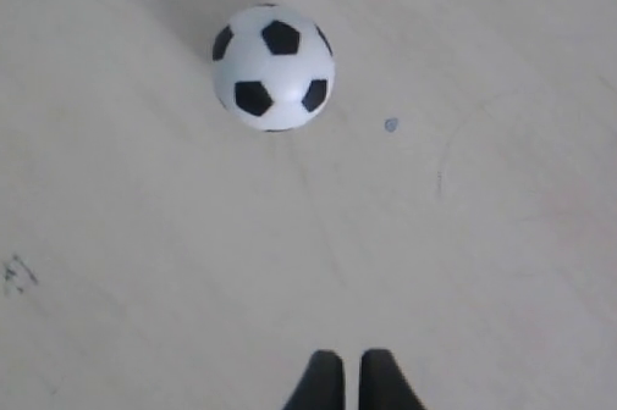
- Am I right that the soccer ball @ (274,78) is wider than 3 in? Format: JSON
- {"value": false}
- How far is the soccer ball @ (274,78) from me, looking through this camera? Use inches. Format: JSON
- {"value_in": 6.3}
